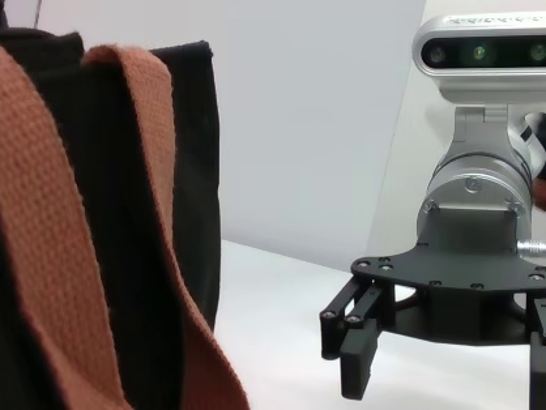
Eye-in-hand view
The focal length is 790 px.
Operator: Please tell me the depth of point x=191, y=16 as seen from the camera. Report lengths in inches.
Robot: 31.8 in
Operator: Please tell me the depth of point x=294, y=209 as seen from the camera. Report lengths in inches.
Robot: 33.6 in
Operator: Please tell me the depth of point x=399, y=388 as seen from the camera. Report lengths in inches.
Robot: 22.9 in
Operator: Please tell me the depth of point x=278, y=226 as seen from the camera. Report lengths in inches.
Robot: 33.7 in
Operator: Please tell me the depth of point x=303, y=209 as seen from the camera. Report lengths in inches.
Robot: 33.7 in
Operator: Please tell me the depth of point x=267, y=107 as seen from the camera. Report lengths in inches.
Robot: 32.5 in
